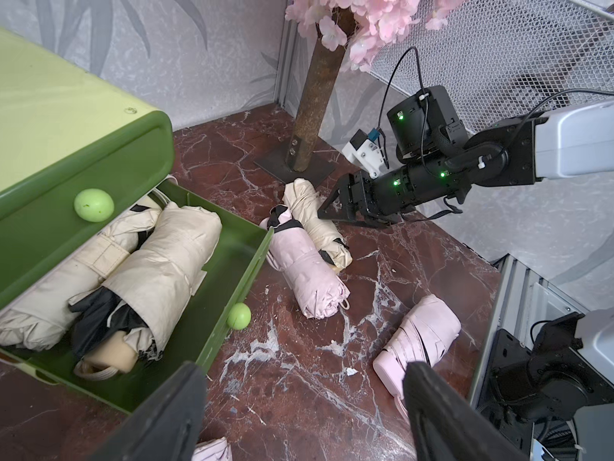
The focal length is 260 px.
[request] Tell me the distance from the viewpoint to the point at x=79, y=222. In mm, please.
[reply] 198
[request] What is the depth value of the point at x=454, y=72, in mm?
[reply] 492
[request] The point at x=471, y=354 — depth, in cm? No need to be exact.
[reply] 43
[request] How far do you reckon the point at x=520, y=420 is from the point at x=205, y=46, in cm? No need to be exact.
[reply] 83
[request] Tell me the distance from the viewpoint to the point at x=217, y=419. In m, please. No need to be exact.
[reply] 0.29
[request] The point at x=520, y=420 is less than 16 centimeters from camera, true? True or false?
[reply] False
